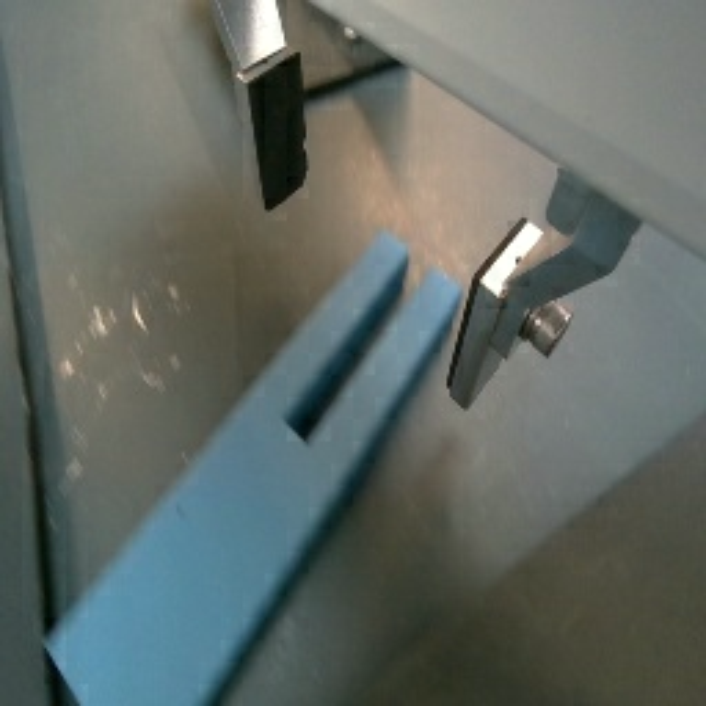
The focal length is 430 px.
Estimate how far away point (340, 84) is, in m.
0.248
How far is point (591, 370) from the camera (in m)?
0.169
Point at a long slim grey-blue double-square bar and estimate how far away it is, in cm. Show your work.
Pixel: (183, 605)
Endpoints: (209, 445), (318, 533)
Apparent size = √((318 - 209)² + (533 - 445)²) = 140 px
True size ≈ 4.0 cm
Distance = focal length · true size / apparent size = 430 · 4.0 / 140 = 12.3 cm
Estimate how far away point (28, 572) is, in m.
0.120
